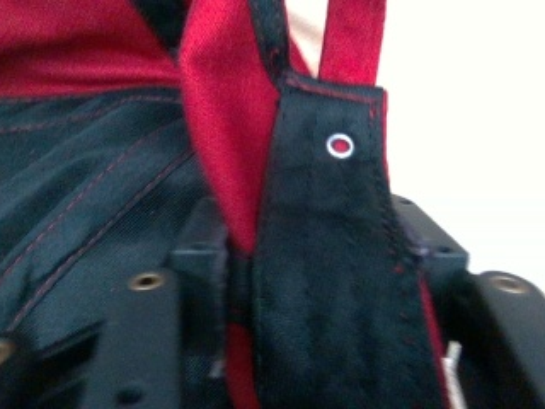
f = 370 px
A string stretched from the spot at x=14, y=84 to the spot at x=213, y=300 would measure 147 mm.
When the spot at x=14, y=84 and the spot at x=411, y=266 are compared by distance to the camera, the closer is the spot at x=411, y=266.
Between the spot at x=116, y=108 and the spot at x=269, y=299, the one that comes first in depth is the spot at x=269, y=299.
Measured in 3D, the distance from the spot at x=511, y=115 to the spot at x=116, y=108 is 162 mm.
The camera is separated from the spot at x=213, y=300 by 76 mm.
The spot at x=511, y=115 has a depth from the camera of 146 mm.
